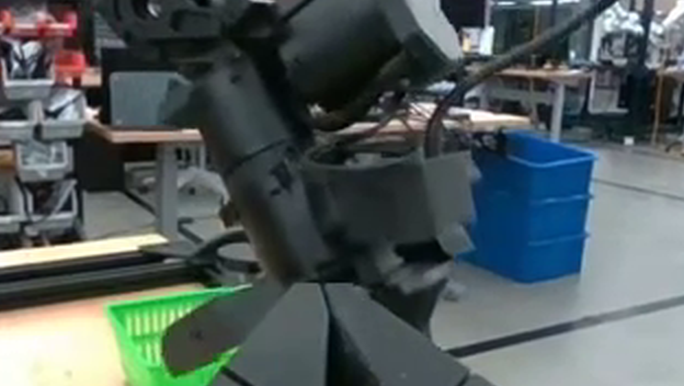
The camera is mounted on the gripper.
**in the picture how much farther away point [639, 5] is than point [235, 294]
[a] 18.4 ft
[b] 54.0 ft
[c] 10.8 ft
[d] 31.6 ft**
[a]

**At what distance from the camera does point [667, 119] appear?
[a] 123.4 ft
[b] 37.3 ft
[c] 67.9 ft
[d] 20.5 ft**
[d]

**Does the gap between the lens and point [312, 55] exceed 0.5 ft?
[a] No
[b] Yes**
[b]

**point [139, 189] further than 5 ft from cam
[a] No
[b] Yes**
[b]

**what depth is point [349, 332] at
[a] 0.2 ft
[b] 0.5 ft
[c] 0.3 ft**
[c]

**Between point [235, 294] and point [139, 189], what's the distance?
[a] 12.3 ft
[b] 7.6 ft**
[a]

